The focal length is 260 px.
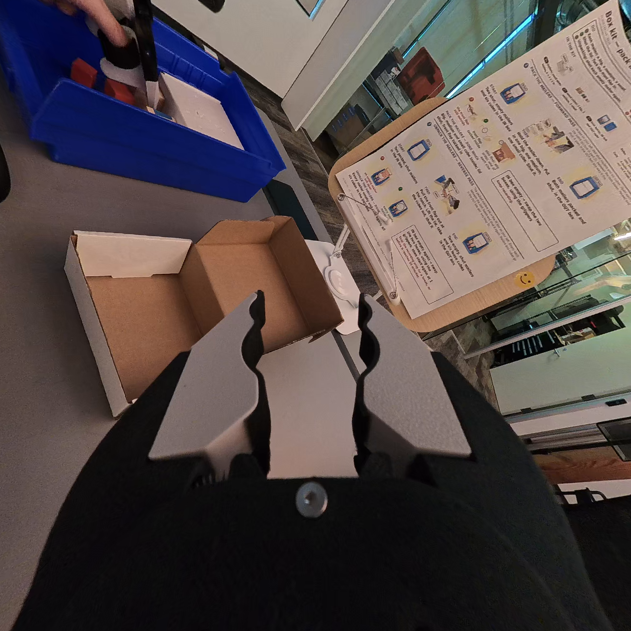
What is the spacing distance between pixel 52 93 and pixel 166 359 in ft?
0.81

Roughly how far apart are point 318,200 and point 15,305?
2.67 meters

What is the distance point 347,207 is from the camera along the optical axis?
0.44m

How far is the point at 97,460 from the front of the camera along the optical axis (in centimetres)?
6.1

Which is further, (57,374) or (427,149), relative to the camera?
(427,149)

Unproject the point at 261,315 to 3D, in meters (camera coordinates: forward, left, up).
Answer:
(0.129, 0.027, 0.000)

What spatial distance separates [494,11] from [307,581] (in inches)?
220.49

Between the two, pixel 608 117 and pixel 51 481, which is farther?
pixel 608 117

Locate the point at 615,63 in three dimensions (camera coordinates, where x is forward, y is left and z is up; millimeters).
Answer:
(373, -423, 355)

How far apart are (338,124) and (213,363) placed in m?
4.09

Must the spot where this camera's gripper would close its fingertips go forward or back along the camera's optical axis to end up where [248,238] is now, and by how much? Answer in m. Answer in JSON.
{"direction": "forward", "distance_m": 0.182}

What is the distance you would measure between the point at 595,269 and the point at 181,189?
20.776ft

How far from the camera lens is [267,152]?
1.486ft

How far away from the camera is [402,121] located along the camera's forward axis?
0.44m

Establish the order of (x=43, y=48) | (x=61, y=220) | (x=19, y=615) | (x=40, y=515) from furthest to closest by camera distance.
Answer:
(x=43, y=48) > (x=61, y=220) > (x=40, y=515) > (x=19, y=615)

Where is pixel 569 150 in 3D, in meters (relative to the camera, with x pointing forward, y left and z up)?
(0.374, -0.359, 0.234)

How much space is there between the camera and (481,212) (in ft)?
1.30

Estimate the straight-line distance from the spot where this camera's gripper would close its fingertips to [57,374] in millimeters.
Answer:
224

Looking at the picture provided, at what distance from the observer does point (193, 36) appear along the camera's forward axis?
7.393ft

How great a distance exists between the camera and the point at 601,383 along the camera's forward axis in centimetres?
306.8

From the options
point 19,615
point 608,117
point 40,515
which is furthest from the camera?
point 608,117

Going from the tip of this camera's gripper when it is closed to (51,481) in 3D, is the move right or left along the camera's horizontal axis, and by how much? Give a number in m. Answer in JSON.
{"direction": "left", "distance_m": 0.185}

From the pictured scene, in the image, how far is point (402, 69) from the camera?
10.363 feet

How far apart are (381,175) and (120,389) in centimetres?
46.1

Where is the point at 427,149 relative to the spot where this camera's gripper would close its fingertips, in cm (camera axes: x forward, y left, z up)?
(26.9, -18.0, 25.3)

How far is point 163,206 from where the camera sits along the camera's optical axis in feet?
1.18

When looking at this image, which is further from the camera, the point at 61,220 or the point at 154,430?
the point at 61,220
